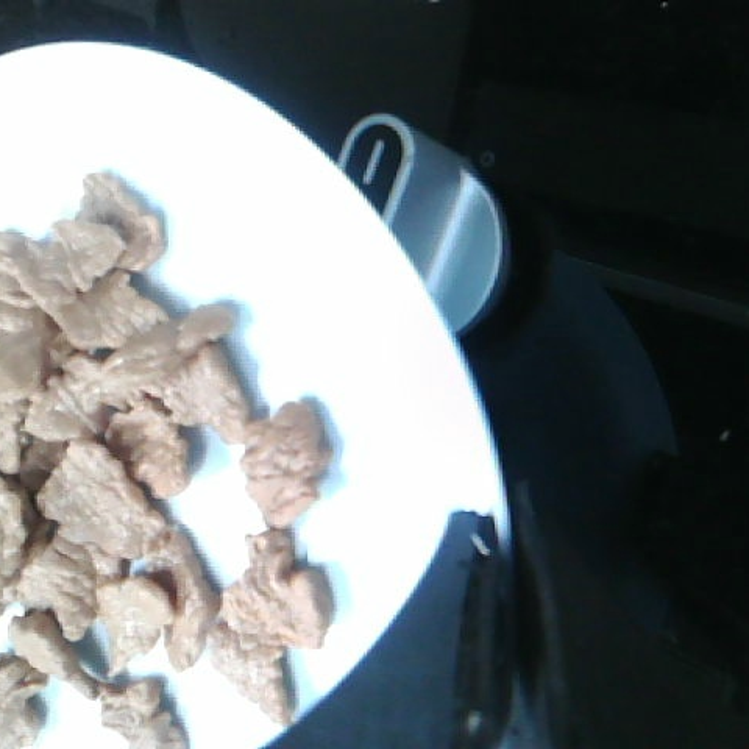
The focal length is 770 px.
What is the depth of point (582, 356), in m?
0.17
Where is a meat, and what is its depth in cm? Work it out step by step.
Position in the image: (284, 461)
Edges: (263, 420), (310, 503)
Size in the image = sqrt((310 - 263)^2 + (503 - 420)^2) = 95 px
Physical size: about 1.8 cm
Distance from the camera = focal length * physical size / size in the image = 770 * 1.8 / 95 = 14.6 cm
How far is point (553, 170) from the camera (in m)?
0.17
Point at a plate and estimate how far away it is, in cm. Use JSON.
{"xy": [270, 230], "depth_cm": 14.1}
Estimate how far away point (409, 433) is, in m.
0.13
